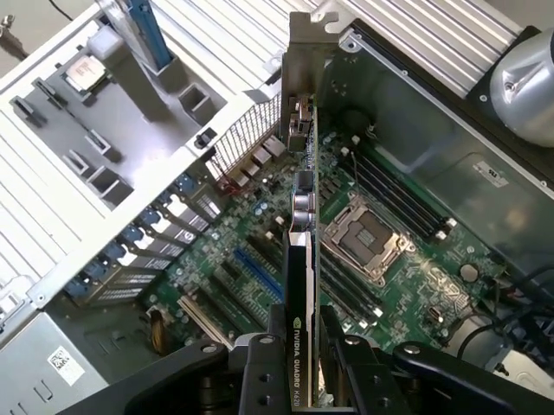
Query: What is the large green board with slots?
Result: A computer motherboard
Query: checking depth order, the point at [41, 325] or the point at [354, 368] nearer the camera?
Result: The point at [354, 368]
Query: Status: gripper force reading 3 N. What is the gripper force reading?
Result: The gripper force reading is 3 N.
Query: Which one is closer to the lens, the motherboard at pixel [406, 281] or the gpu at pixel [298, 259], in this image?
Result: The gpu
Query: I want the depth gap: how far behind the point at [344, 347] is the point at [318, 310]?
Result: 3.5 centimetres
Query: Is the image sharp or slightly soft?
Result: Slightly soft
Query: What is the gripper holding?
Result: The gripper is holding an NVIDIA Quadro graphics card.
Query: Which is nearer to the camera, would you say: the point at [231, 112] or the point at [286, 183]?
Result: The point at [231, 112]
